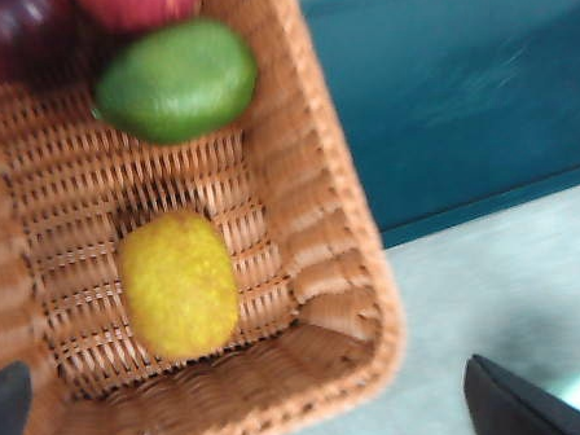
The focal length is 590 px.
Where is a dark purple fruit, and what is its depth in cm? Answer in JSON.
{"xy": [5, 3], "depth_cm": 26.1}
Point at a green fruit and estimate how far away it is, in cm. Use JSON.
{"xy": [176, 79], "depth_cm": 27.7}
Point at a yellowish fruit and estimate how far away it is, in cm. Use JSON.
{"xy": [176, 282], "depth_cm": 26.4}
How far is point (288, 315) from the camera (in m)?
0.322
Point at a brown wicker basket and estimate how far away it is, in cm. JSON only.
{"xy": [325, 168], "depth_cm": 28.4}
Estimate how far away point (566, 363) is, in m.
0.363
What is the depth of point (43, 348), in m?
0.290
